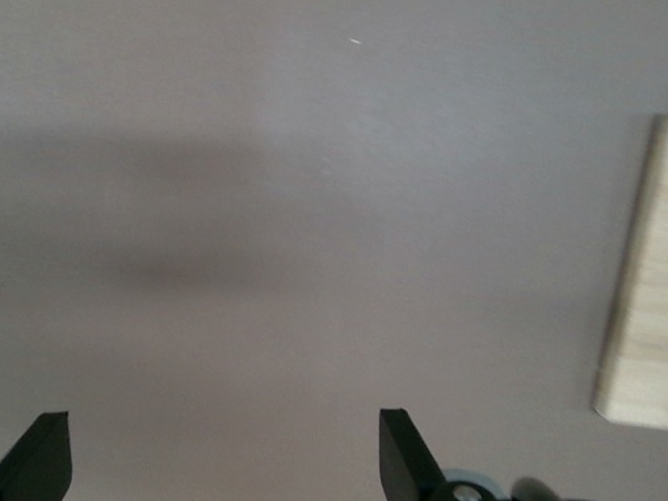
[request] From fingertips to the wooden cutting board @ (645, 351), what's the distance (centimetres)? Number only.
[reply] 38.9
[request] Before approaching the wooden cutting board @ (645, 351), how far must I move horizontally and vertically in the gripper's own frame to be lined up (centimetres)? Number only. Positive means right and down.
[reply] [31.0, 6.2]
